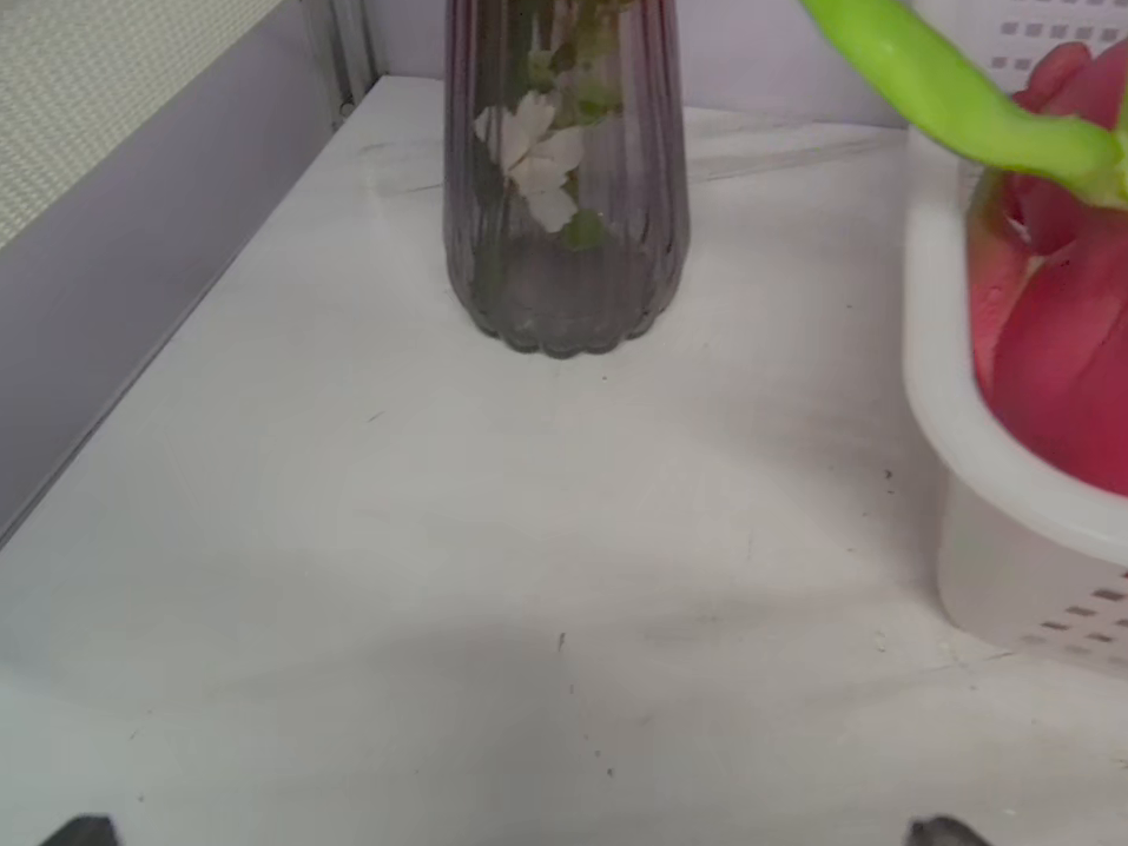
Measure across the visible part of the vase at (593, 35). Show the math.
Actual size ≈ 7.5 cm
Edge pixels: (446, 39), (673, 33)
Size in the image = √((673 - 446)² + (39 - 33)²) = 227 px
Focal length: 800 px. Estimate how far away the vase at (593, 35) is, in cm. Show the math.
Depth = focal length · actual size / size in the image = 800 · 7.5 / 227 = 26.4 cm
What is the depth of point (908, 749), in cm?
22.0
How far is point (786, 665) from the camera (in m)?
0.238
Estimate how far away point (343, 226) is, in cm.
39.2
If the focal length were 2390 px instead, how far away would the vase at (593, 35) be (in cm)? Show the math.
Depth = focal length · actual size / size in the image = 2390 · 7.5 / 227 = 79.0 cm
